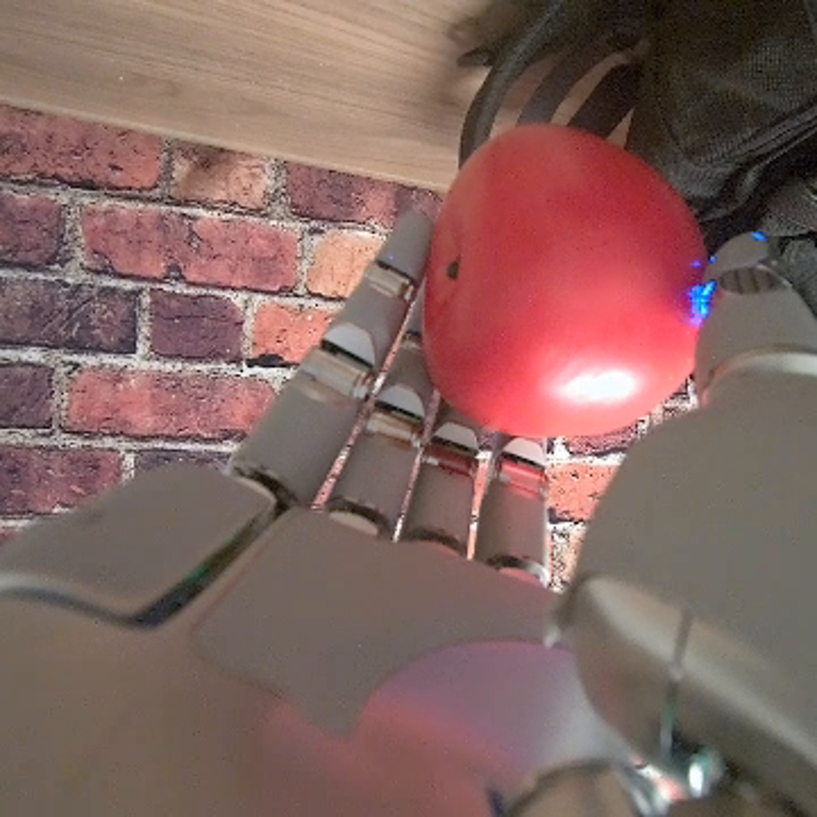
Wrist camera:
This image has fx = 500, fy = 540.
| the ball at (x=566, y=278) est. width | 6.1 cm |
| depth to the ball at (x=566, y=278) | 10.6 cm |
